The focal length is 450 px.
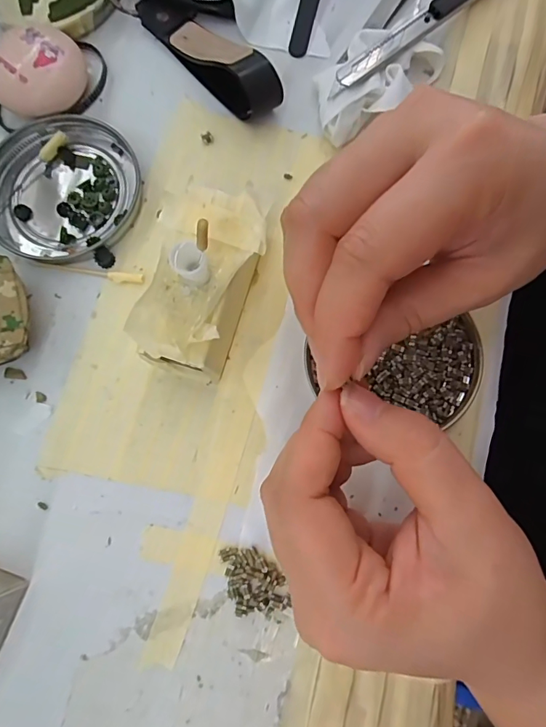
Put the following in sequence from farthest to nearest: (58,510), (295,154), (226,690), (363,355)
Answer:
(295,154) → (58,510) → (226,690) → (363,355)

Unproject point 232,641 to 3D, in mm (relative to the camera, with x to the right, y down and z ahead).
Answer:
(-17, 121, 199)

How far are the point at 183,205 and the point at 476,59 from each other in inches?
6.94

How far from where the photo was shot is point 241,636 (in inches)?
7.83

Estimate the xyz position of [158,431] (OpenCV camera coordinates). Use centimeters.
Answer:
(-5.3, 3.2, 21.9)

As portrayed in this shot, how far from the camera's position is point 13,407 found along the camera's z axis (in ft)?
0.753

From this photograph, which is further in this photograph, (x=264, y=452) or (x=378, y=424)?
(x=264, y=452)

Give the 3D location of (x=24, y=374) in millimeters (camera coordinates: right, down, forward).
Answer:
(-119, 5, 232)

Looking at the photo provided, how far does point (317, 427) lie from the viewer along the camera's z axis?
14.1 centimetres

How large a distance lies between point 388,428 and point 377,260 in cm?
5.2

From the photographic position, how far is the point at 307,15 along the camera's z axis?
257mm

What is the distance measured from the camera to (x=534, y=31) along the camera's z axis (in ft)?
0.776

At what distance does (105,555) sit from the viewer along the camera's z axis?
0.690 feet

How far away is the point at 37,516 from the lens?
0.217 metres

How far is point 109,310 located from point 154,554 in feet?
0.387

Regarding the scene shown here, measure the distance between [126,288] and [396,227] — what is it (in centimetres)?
15.8

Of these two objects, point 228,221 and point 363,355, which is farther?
point 228,221

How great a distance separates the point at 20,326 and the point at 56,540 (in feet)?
0.321

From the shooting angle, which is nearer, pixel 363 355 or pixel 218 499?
pixel 363 355

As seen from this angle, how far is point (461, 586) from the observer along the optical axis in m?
0.128

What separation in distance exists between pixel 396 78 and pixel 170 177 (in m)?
0.127

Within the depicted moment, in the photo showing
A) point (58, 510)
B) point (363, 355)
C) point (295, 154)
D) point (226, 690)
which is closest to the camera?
point (363, 355)

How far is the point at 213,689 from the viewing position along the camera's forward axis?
19.5 cm
